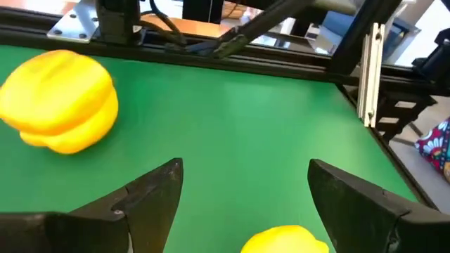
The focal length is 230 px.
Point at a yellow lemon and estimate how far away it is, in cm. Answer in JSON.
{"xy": [285, 241], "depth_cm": 15.1}
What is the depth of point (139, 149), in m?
0.238
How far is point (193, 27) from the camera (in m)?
0.407
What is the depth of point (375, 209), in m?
0.062
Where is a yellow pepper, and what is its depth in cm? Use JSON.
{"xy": [60, 102], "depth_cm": 16.9}
